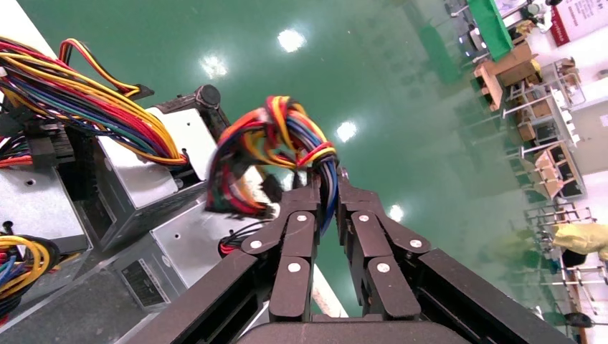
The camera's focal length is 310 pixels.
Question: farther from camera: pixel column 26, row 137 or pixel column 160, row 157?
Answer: Pixel column 160, row 157

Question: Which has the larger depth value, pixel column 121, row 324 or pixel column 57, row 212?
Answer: Pixel column 121, row 324

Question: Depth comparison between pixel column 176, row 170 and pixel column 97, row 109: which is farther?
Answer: Pixel column 176, row 170

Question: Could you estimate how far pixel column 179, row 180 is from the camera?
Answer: 26.0 centimeters

